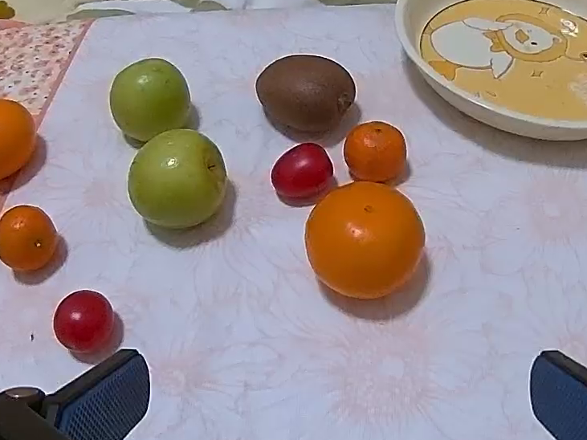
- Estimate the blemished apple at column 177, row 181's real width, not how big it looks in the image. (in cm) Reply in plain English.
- About 5.4 cm across.
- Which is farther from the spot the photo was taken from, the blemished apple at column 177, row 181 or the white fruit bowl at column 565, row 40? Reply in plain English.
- The white fruit bowl, I'd say.
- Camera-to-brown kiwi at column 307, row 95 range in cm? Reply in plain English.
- The camera is 35.2 cm from the brown kiwi at column 307, row 95.
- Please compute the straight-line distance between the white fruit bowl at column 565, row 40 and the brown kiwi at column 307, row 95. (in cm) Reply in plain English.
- Straight line: 22.0 cm.
